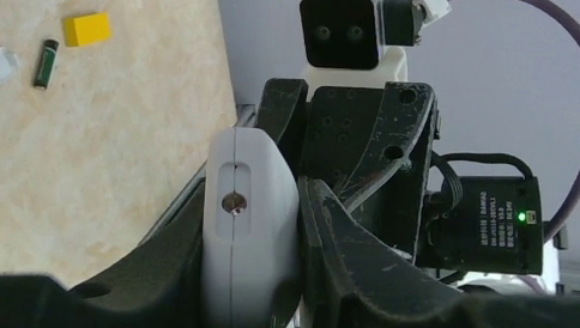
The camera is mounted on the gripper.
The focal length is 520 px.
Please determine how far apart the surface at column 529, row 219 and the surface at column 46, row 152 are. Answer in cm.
36.5 centimetres.
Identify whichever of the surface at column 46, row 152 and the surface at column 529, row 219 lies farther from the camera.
The surface at column 46, row 152.
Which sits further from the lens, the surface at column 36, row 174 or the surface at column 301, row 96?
The surface at column 36, row 174.
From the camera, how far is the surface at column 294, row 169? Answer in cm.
24.7 centimetres.
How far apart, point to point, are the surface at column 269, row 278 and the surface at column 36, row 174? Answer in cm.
37.7 centimetres.
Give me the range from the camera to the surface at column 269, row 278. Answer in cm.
10.1 centimetres.
